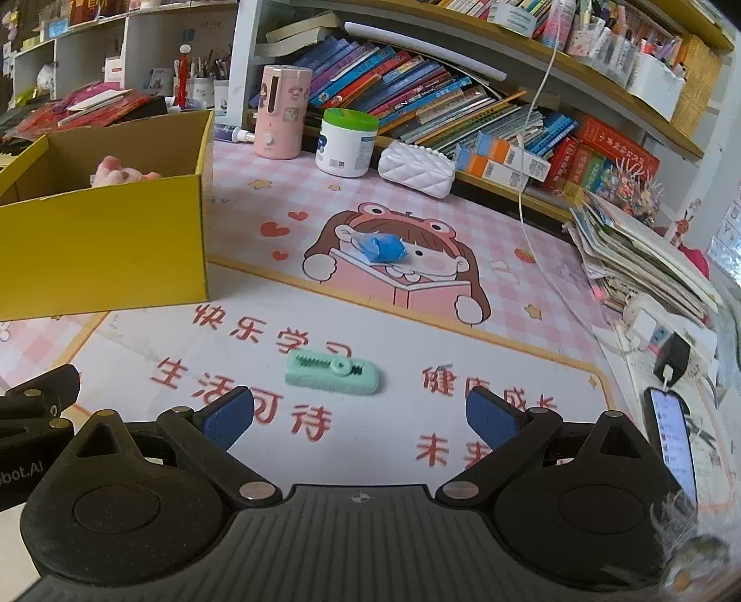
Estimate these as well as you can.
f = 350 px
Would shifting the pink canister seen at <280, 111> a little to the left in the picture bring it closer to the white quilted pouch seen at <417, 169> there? No.
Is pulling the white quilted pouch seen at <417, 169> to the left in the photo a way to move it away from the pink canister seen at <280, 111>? No.
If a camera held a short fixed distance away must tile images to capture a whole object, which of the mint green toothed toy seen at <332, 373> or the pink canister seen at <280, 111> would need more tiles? The pink canister.
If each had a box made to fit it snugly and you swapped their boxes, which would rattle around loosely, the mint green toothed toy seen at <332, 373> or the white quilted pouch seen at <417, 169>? The mint green toothed toy.
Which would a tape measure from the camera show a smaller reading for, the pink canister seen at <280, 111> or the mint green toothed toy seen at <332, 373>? The mint green toothed toy.
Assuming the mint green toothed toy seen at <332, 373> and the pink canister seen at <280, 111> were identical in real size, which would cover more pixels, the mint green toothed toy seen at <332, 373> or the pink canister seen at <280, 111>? The mint green toothed toy.
